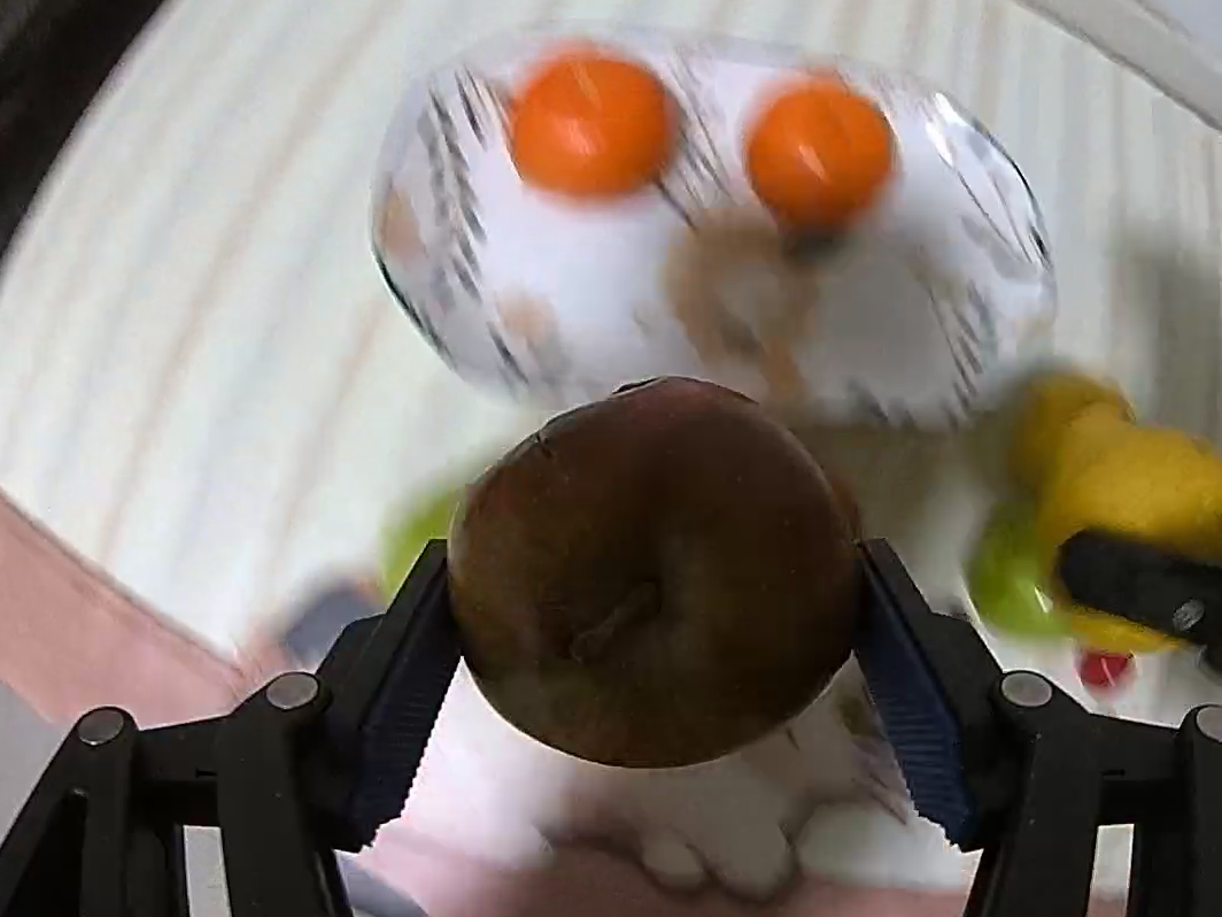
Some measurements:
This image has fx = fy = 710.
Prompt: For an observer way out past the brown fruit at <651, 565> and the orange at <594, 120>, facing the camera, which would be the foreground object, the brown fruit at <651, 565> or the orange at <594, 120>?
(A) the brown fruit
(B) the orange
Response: (B) the orange

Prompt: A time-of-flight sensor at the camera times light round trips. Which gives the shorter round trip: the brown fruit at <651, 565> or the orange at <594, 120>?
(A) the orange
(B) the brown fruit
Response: (B) the brown fruit

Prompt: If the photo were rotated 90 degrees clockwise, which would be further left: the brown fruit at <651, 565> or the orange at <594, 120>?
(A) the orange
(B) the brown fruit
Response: (B) the brown fruit

